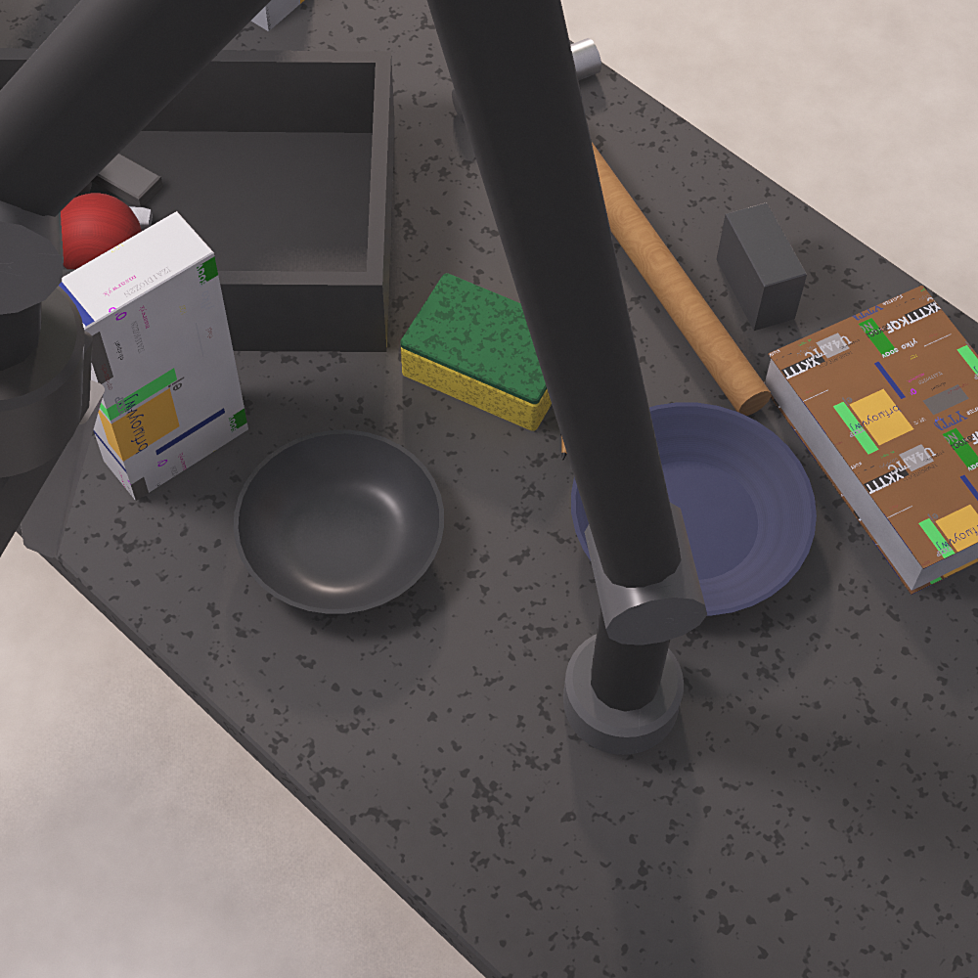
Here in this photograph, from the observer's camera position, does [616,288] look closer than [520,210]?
No

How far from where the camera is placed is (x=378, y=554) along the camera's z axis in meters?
1.127

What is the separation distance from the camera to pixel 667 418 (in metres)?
1.163

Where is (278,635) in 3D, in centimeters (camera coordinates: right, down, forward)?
(-12.9, 9.0, 110.3)

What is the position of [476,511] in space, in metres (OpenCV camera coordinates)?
(-0.008, 0.015, 1.148)

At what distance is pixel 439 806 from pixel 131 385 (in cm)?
30.5

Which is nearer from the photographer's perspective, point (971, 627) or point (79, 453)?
point (79, 453)

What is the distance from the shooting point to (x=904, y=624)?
111.1 centimetres

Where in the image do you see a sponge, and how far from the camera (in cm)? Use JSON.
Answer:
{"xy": [476, 352], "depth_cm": 116.2}

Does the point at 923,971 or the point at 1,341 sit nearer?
the point at 1,341

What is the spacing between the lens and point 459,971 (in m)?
1.662

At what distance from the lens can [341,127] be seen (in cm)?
129.6

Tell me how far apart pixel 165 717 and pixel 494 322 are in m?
0.768

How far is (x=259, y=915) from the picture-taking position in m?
1.686

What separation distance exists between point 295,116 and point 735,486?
41.9 centimetres

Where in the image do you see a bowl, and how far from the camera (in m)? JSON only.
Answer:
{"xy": [338, 521], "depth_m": 1.138}

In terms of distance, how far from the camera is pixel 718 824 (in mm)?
1045

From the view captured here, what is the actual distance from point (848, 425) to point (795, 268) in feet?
0.382

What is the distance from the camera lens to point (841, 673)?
109.4cm
